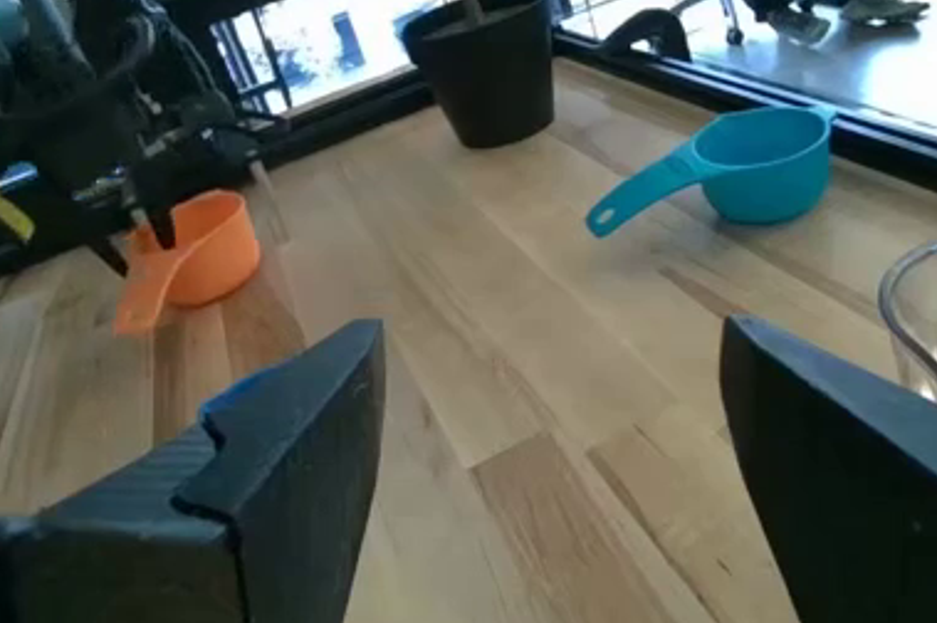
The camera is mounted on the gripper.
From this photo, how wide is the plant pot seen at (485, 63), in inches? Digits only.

4

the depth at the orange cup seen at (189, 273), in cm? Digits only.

52

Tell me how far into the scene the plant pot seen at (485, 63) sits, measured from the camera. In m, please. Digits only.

0.59

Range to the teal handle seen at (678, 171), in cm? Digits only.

42

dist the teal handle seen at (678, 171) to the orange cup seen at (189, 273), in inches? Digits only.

12

